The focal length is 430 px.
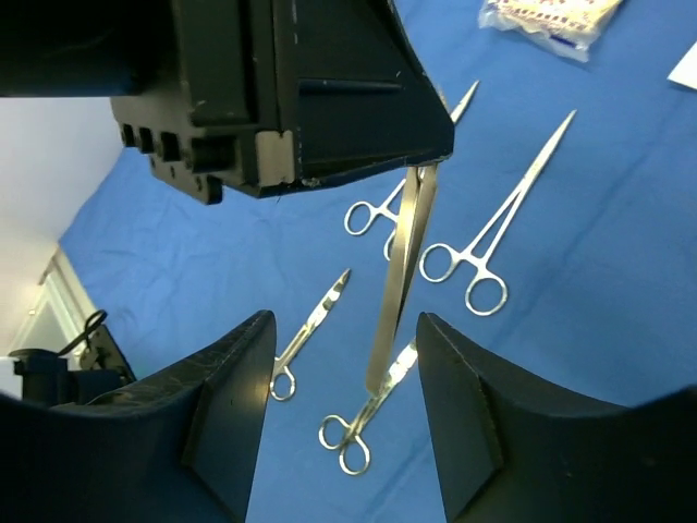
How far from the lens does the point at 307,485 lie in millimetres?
357

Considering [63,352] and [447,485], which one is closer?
[447,485]

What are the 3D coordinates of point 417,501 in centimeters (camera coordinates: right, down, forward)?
(5.2, 17.5, 30.8)

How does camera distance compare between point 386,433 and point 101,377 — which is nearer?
point 386,433

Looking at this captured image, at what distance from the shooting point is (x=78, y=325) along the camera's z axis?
1.954 ft

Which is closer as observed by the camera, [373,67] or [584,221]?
[373,67]

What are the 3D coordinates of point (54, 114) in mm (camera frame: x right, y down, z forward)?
(-390, -194, 567)

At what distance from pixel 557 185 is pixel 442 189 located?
84 millimetres

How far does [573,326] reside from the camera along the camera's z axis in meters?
0.28

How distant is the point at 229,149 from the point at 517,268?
26.2 centimetres

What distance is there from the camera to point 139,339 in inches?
20.17

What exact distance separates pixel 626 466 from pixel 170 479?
0.203 ft

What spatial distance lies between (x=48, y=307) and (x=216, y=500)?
2.321ft

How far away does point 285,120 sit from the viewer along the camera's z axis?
3.47 inches

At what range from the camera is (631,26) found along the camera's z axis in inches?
11.44

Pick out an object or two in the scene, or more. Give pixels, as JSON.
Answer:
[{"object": "clear packet", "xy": [550, 16]}]

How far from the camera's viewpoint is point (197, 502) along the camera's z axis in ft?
0.26

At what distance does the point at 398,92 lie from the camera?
0.13 meters
